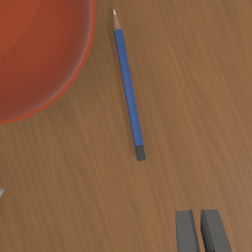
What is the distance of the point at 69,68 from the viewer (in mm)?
248

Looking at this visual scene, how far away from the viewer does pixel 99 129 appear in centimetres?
26.8

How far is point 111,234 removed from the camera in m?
0.28

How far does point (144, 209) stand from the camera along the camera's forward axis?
0.868 feet

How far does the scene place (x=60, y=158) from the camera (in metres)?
0.28

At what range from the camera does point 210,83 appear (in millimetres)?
239

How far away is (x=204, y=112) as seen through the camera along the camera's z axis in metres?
0.24

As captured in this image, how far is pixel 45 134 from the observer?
0.28 m
